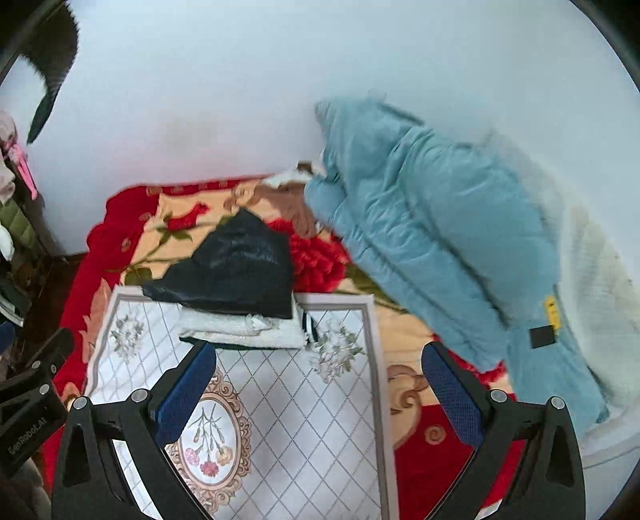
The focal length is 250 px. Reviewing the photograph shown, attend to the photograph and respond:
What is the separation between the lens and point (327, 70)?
0.709 metres

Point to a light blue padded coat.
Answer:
[432,247]

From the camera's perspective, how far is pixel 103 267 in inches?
24.66

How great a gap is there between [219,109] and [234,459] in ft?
3.658

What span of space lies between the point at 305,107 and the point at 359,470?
114.6 centimetres

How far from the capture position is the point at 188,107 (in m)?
0.735

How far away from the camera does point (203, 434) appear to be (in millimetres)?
401

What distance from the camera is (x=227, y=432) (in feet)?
1.356

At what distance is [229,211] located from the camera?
2.761 ft

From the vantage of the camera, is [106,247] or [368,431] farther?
[106,247]

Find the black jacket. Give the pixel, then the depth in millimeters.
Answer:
(236,267), 461 millimeters

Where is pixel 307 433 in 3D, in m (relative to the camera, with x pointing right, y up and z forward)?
(-0.020, -0.327, 0.427)

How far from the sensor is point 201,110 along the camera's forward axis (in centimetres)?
76.2

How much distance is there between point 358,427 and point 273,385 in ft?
0.664

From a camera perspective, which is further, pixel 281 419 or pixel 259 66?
pixel 259 66

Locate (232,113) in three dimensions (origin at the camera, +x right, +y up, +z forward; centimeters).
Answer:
(-33.4, 62.6, 80.2)

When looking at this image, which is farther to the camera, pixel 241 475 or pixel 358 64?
pixel 358 64

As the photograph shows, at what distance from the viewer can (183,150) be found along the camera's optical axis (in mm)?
881

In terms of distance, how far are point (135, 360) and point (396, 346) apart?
0.664 m
